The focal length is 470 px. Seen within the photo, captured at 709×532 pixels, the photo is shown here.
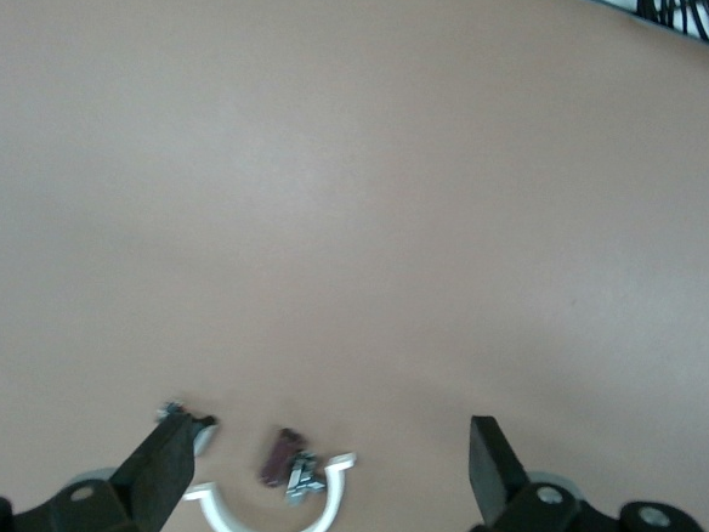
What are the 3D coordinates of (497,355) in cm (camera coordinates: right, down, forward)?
(16.1, 10.0, 52.7)

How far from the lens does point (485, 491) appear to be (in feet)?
0.436

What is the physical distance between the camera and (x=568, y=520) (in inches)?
3.78

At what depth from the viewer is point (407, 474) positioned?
54.1 cm

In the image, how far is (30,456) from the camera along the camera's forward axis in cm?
58.6

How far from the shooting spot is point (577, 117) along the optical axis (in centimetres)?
51.0

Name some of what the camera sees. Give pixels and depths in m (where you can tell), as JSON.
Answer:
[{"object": "white C-shaped ring", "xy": [267, 520]}, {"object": "metal clip", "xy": [304, 479], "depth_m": 0.536}]

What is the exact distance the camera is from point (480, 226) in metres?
0.524

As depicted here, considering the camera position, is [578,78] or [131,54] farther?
[131,54]

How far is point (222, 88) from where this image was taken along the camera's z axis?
0.548 meters

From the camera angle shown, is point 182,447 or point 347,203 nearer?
point 182,447

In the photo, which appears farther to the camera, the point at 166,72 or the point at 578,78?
the point at 166,72

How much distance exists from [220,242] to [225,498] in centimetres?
30.7

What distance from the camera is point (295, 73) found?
539 millimetres

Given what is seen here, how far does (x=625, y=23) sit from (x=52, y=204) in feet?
2.268

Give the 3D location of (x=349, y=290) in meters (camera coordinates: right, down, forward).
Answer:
(-0.006, 0.029, 0.541)

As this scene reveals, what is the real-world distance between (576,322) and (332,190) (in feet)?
1.019

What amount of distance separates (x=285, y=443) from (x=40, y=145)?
0.465 meters
